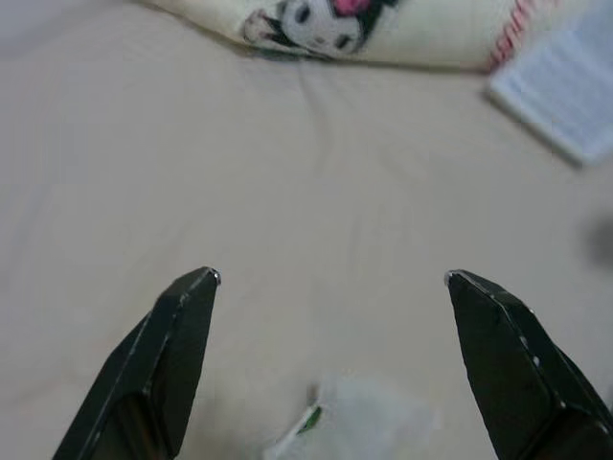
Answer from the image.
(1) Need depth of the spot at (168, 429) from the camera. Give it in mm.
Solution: 75
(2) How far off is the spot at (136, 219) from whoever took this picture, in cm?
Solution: 38.1
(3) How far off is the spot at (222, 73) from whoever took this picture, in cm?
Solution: 50.5
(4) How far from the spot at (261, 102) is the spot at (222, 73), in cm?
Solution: 6.7
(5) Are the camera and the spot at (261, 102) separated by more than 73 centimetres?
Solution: no
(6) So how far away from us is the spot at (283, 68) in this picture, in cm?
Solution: 52.6
